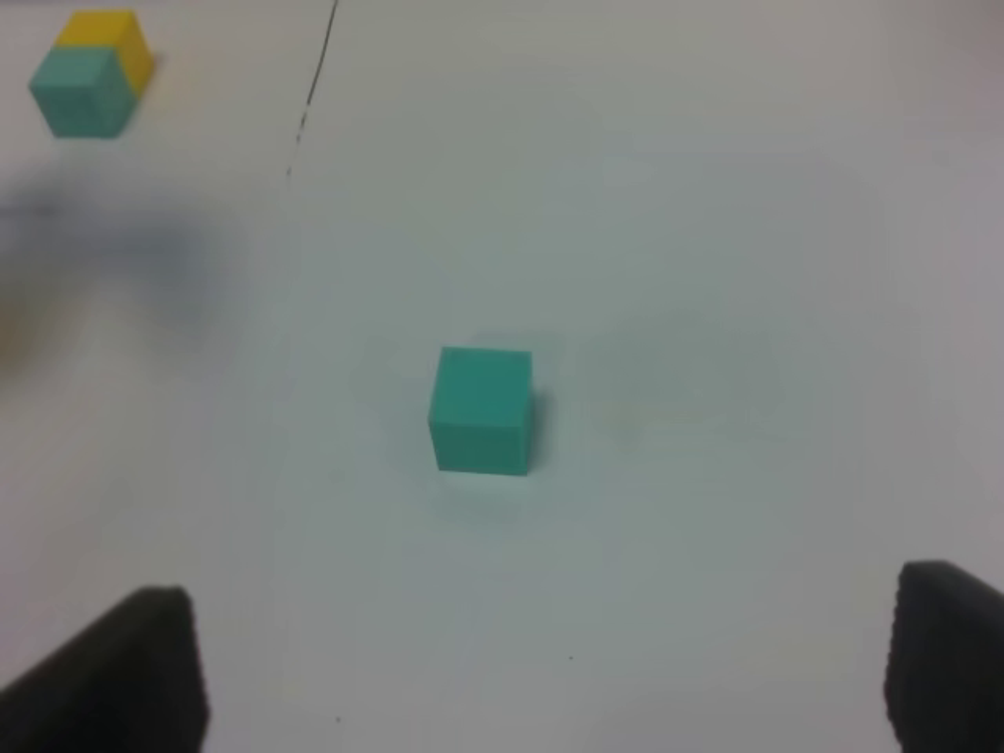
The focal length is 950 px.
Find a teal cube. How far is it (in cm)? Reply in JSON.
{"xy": [482, 392], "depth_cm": 37.9}
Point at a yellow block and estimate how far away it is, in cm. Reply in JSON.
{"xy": [91, 27], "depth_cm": 56.4}
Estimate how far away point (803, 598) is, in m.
0.36
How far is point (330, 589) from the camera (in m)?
0.38
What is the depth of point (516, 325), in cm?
46.4
